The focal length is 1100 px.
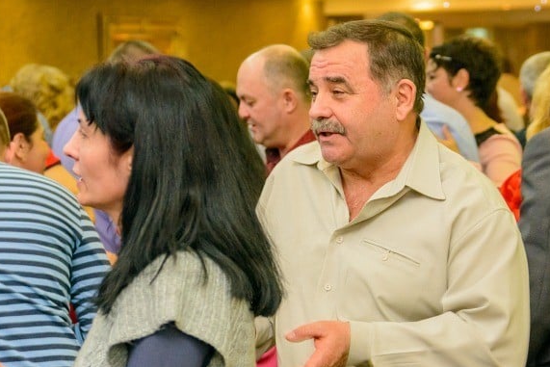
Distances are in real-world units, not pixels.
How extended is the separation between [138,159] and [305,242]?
2.64 ft

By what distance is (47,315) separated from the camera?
2.74 metres

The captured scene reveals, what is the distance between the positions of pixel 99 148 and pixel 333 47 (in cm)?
85

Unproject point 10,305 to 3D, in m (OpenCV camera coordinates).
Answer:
(-0.66, 0.30, 2.70)

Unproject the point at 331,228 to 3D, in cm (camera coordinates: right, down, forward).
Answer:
(13, 11, 261)

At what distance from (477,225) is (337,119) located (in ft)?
1.36

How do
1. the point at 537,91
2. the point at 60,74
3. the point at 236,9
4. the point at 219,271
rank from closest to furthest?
1. the point at 219,271
2. the point at 537,91
3. the point at 60,74
4. the point at 236,9

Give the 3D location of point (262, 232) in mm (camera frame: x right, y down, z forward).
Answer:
(-23, 89, 1988)

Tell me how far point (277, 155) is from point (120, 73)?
2667mm

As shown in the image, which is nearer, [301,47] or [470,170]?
[470,170]

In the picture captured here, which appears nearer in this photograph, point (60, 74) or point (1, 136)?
point (1, 136)

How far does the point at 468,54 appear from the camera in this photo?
17.5 ft

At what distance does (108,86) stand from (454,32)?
17.7 meters

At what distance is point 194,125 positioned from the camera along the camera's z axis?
194 cm

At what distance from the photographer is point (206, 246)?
6.22ft

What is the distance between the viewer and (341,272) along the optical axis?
2.53 metres

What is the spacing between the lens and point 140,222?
191 centimetres

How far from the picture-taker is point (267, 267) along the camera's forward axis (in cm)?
196

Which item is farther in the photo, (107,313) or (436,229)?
(436,229)

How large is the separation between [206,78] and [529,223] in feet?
4.13

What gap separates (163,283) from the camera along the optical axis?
1.83m

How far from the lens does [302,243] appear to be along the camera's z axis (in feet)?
8.67

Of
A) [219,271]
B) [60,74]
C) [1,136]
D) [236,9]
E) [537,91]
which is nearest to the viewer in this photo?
[219,271]
